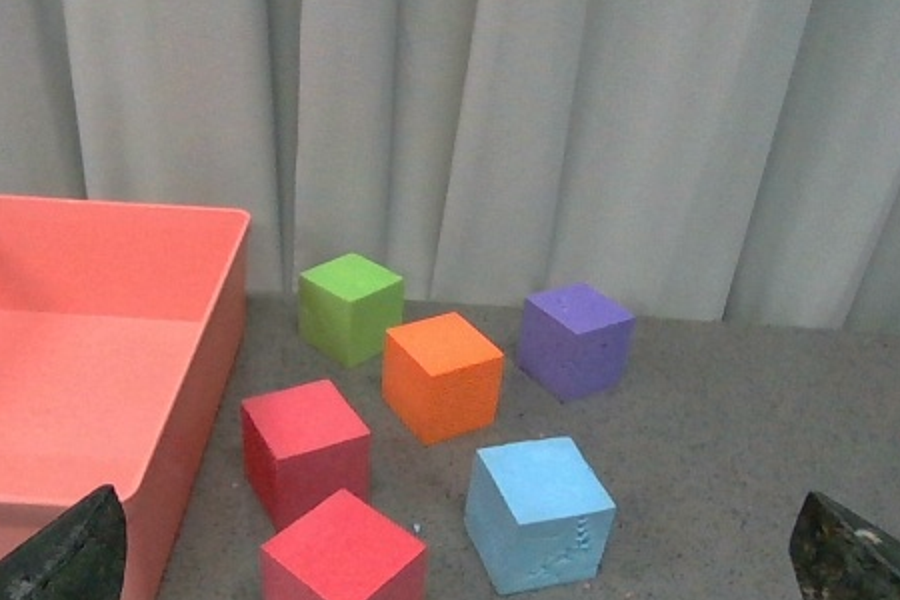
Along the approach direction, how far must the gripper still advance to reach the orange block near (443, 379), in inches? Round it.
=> 15 in forward.
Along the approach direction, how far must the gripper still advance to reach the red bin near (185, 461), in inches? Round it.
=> 12 in forward.
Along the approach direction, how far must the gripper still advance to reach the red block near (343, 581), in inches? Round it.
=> 8 in forward.
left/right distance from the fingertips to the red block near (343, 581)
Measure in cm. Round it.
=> Should be 3 cm to the left.
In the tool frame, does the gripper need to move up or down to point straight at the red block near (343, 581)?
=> For pointing at the red block near (343, 581), the required vertical shift in the end effector's frame is down.
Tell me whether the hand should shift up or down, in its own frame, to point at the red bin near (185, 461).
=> In the end effector's frame, pointing straight at the red bin near (185, 461) requires the gripper to move down.
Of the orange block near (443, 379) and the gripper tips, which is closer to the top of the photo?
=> The orange block near (443, 379) is closer to the top edge than the gripper tips.
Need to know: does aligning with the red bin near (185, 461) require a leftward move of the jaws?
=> Yes
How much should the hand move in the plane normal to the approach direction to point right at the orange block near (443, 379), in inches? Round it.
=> The gripper should go 1 in to the right and 8 in down.
